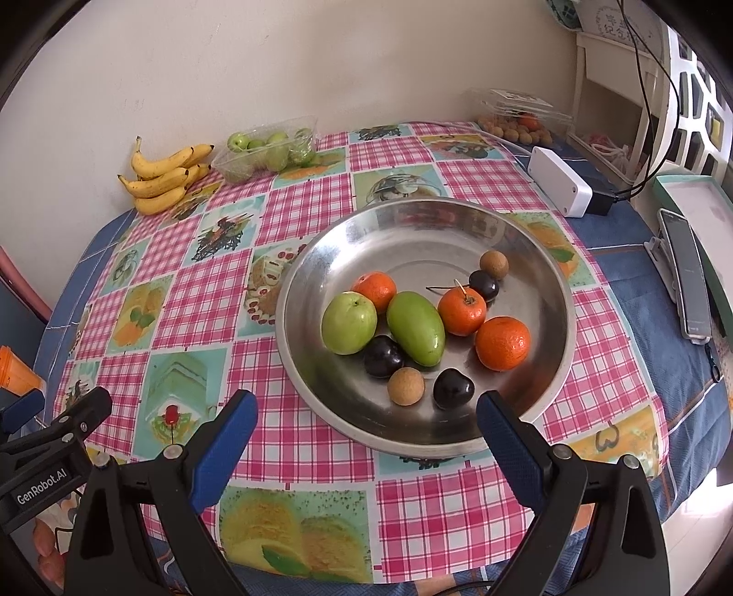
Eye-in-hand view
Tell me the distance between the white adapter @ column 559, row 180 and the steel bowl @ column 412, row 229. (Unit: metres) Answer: 0.208 m
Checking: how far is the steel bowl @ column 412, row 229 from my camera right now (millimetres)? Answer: 267 mm
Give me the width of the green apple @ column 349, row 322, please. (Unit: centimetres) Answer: 3.6 cm
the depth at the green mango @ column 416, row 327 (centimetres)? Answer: 18.2 cm
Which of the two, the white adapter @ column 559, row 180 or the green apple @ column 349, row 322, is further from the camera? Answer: the white adapter
